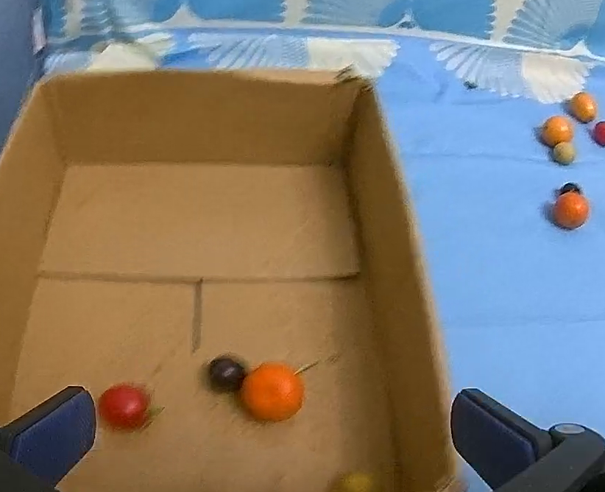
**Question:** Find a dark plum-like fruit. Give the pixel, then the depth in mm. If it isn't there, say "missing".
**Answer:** (227, 373), 344 millimeters

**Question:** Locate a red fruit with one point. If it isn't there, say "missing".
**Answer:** (123, 406)

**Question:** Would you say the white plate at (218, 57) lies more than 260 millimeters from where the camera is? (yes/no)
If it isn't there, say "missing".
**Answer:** missing

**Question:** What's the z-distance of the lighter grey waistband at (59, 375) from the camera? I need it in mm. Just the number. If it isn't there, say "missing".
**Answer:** missing

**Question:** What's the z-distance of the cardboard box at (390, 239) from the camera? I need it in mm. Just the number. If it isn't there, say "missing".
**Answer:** 372

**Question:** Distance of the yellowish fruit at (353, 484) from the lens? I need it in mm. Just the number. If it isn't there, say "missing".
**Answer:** 315

